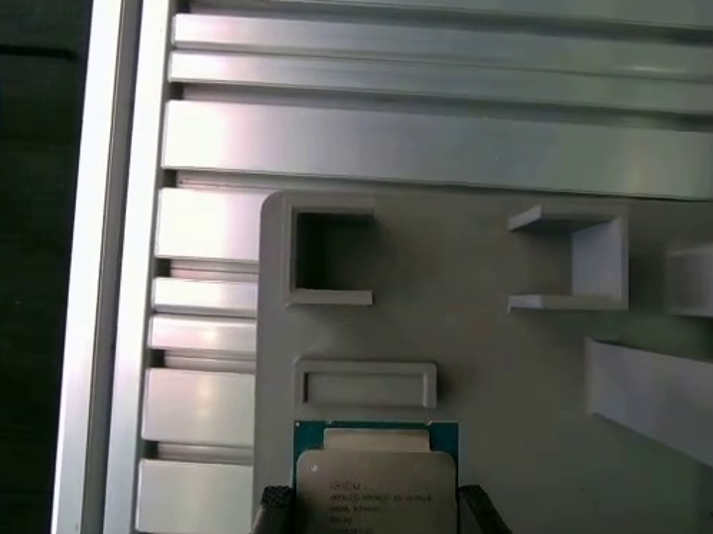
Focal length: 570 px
nearer of the point at <211, 361> and the point at <370, 445>:
The point at <370, 445>
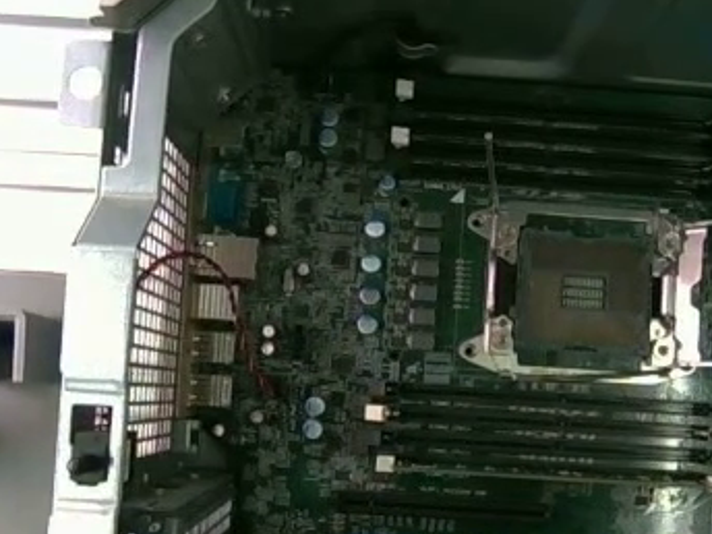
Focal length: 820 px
nearer of the point at <168, 530> and the point at <336, 1>:
The point at <168, 530>
